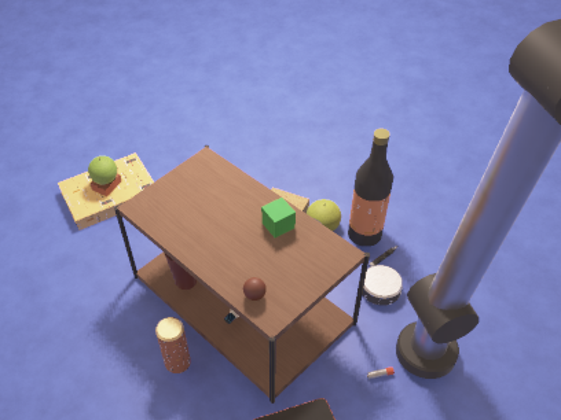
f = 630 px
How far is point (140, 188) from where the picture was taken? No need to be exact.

1.5 metres

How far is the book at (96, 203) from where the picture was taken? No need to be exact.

1.5 metres

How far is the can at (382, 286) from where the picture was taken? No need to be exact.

1.3 metres

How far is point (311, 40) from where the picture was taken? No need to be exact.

2.0 metres

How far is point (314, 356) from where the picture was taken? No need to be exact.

1.2 metres

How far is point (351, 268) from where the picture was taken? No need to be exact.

1.1 metres

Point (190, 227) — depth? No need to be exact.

1.2 metres

